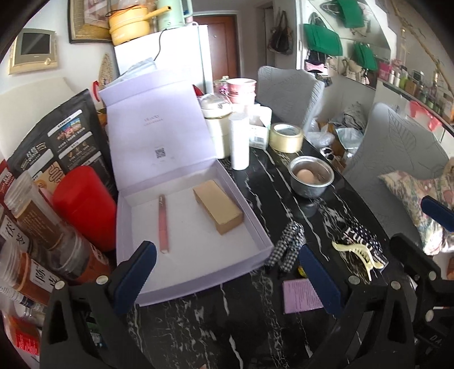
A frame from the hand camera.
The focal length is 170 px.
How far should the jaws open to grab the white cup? 4.2cm
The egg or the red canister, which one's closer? The red canister
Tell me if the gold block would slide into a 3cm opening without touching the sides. No
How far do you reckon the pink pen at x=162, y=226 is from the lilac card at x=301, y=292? 25.5cm
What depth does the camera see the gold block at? 29.1cm
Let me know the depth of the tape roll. 43.2cm
